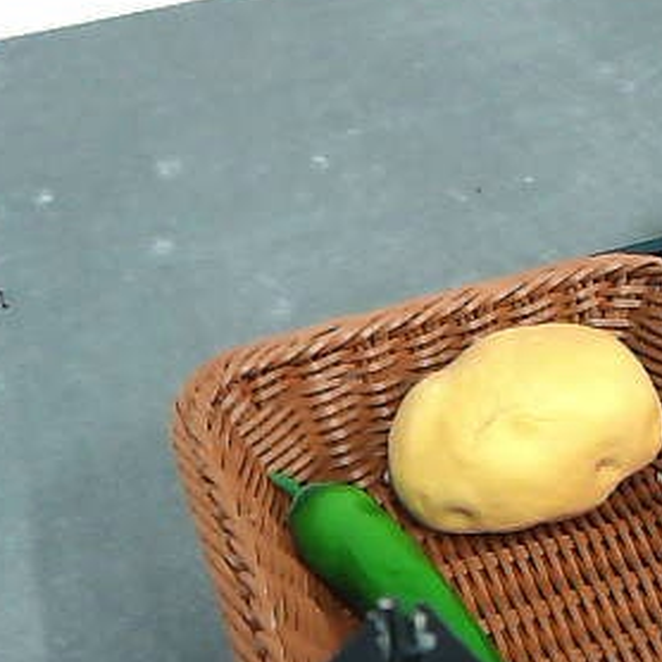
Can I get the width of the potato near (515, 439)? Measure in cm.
roughly 8.8 cm
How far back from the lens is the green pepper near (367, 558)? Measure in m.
Around 0.330 m.
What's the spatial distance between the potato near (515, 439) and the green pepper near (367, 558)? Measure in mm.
Looks like 58 mm.
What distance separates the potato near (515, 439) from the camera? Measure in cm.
Roughly 33.2 cm.
